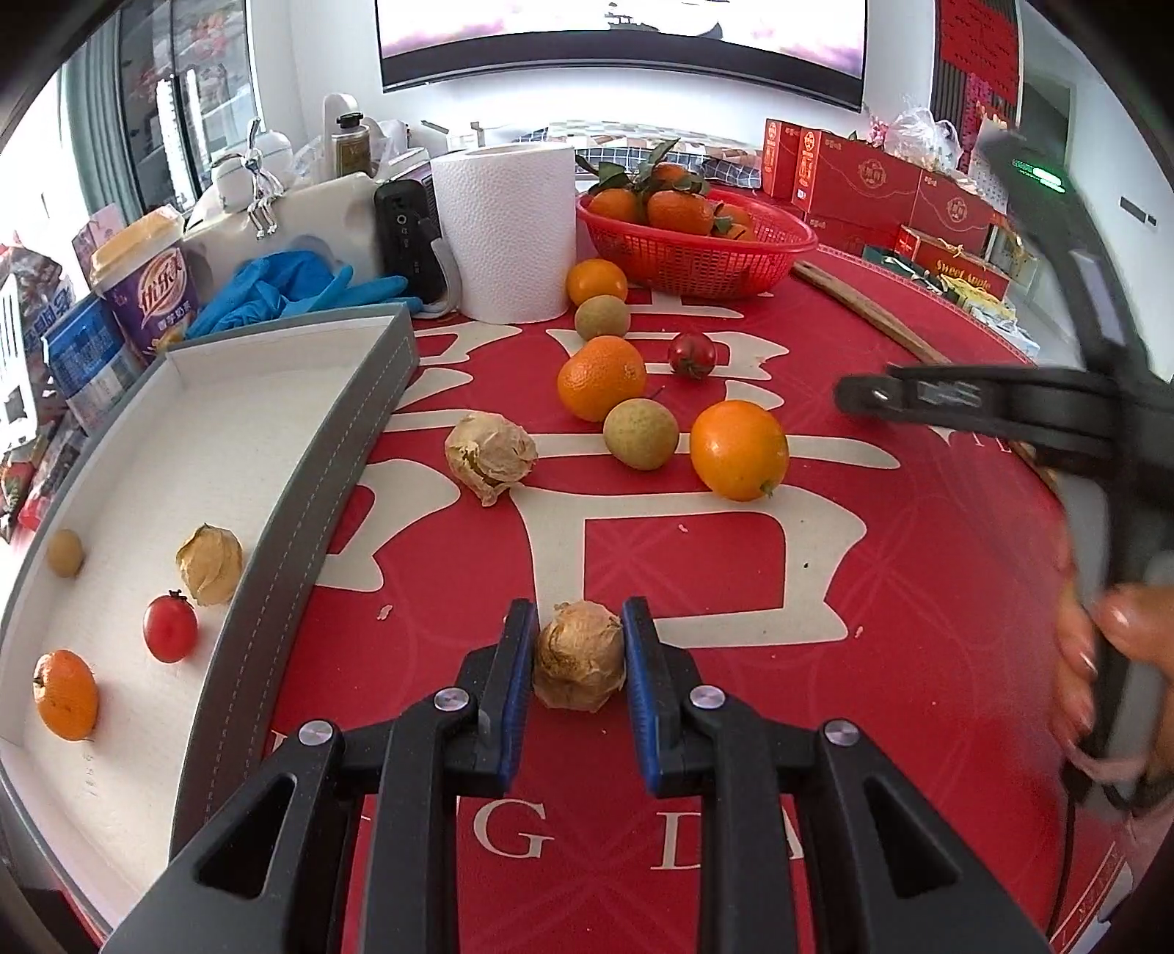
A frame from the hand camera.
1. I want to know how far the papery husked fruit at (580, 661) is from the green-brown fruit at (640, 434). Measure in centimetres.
Roughly 8.1 centimetres
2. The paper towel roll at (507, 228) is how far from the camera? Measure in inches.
Roughly 7.8 inches
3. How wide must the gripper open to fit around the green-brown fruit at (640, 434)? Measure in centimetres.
Roughly 2.7 centimetres
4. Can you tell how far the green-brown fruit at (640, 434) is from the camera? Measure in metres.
Roughly 0.152 metres
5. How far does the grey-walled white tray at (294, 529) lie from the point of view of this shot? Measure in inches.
Roughly 4.8 inches
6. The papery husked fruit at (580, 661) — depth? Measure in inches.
Roughly 4.0 inches
